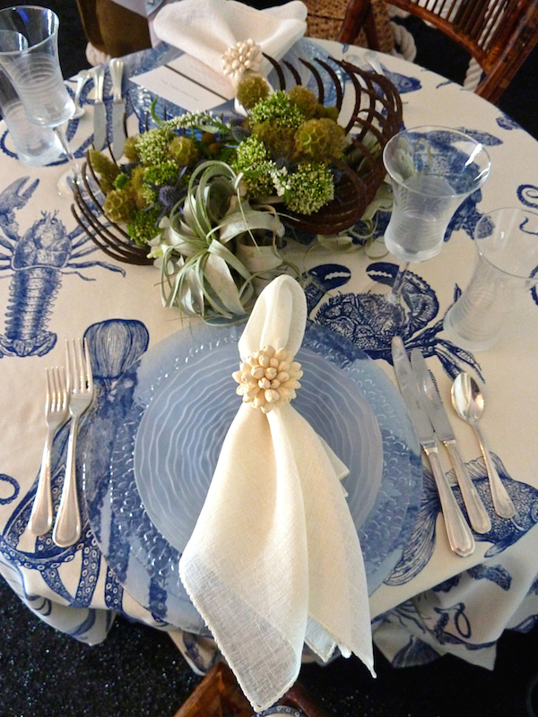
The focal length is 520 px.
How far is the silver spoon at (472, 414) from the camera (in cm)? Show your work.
Opposite edges: (458, 374), (507, 519)
Physical size parallel to the image plane ≈ 15.3 cm
Size in pixels = √((507 - 458)² + (519 - 374)²) = 153 px
Distance from the camera = focal length · physical size / size in pixels = 520 · 15.3 / 153 = 52.0 cm
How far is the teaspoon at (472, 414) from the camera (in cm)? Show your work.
Opposite edges: (458, 374), (507, 519)
Physical size parallel to the image plane ≈ 15.3 cm
Size in pixels = √((507 - 458)² + (519 - 374)²) = 153 px
Distance from the camera = focal length · physical size / size in pixels = 520 · 15.3 / 153 = 52.0 cm
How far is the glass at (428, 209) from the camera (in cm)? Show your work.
Opposite edges: (394, 136), (396, 298)
Physical size parallel to the image plane ≈ 16.4 cm
Size in pixels = √((396 - 394)² + (298 - 136)²) = 162 px
Distance from the camera = focal length · physical size / size in pixels = 520 · 16.4 / 162 = 52.6 cm
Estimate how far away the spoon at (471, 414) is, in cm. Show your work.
Opposite edges: (457, 375), (515, 515)
Physical size parallel to the image plane ≈ 15.2 cm
Size in pixels = √((515 - 457)² + (515 - 375)²) = 152 px
Distance from the camera = focal length · physical size / size in pixels = 520 · 15.2 / 152 = 52.0 cm
